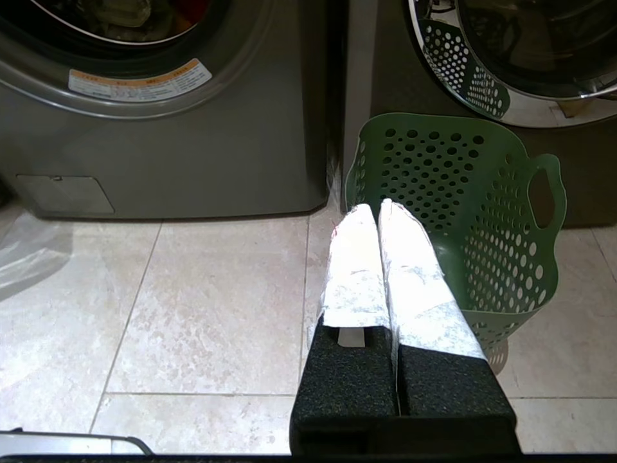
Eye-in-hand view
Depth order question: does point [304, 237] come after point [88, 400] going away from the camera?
yes
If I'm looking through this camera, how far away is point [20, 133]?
31.1 inches
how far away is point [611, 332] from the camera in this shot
30.4 inches
